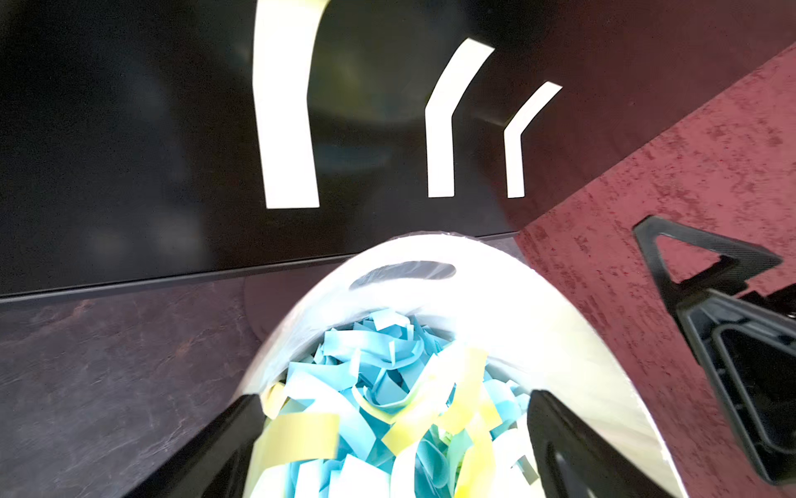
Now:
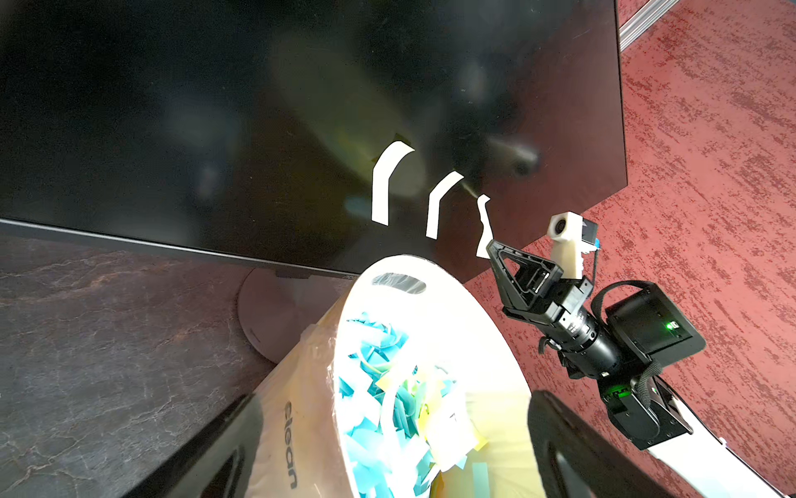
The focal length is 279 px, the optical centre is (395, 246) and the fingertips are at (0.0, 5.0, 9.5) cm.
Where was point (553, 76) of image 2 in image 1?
out of view
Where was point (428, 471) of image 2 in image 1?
out of view
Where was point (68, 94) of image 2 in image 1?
out of view
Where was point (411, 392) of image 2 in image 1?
[439, 449]
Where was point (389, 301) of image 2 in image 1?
[402, 294]
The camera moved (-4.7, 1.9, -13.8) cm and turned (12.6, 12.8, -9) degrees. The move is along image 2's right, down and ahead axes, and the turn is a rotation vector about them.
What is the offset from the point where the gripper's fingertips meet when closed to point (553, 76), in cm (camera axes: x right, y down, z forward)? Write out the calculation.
Match in image 1: out of view, so can't triangulate
Estimated depth ≈ 22.1 cm
Right of the camera ≈ 12.5 cm
Down from the camera ≈ -12.7 cm
From the fingertips = (right, down, depth) - fingertips = (12.5, -12.7, 22.1) - (0.0, 5.0, 9.5) = (12.5, -17.7, 12.6) cm
Would closing now pinch that exact spot? no
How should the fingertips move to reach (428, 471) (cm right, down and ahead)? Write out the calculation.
Match in image 1: out of view, so can't triangulate
Estimated depth ≈ 27.0 cm
Right of the camera ≈ 3.2 cm
Down from the camera ≈ 20.3 cm
From the fingertips = (right, down, depth) - fingertips = (3.2, 20.3, 27.0) - (0.0, 5.0, 9.5) = (3.2, 15.3, 17.5) cm
Would closing now pinch that exact spot? no
